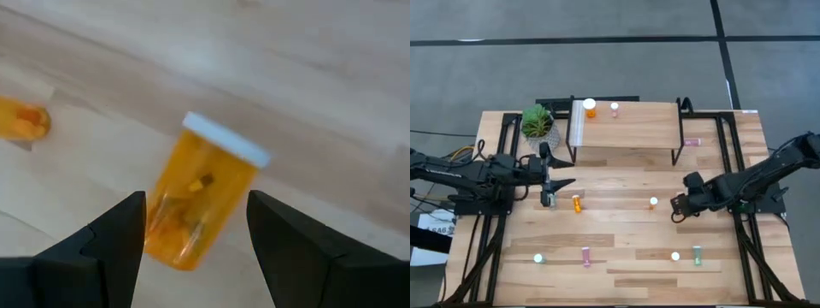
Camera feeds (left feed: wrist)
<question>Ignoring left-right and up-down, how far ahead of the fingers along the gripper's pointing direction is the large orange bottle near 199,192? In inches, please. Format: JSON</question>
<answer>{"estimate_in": 1.0}</answer>
